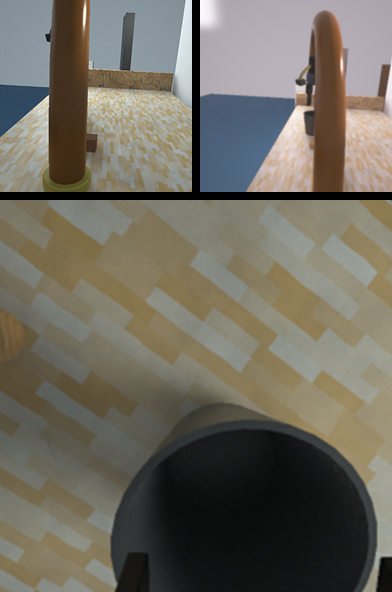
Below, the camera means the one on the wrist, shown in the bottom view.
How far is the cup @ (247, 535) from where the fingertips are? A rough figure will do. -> About 4 inches.
